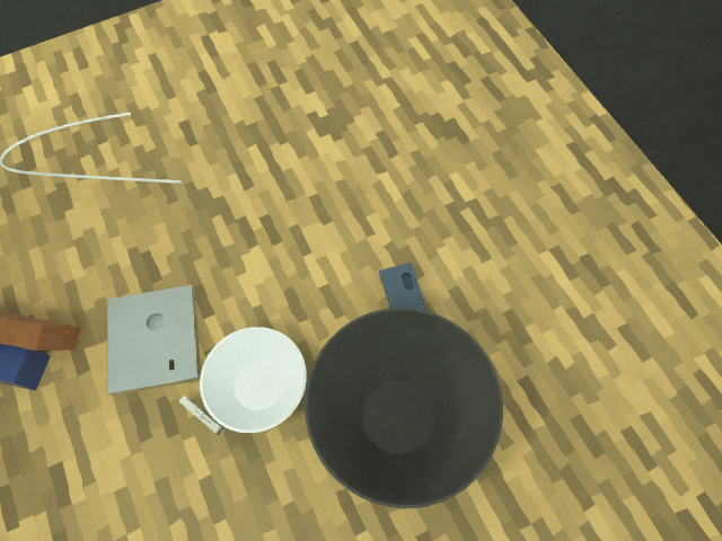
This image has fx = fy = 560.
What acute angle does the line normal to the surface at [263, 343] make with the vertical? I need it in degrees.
54°

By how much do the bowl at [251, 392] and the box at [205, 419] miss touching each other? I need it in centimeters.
1 centimetre

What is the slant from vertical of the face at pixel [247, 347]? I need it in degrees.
37°

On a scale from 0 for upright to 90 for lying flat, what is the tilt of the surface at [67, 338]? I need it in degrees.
0°

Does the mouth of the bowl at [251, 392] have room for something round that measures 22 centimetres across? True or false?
false

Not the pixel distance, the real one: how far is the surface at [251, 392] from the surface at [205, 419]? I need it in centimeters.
7 centimetres

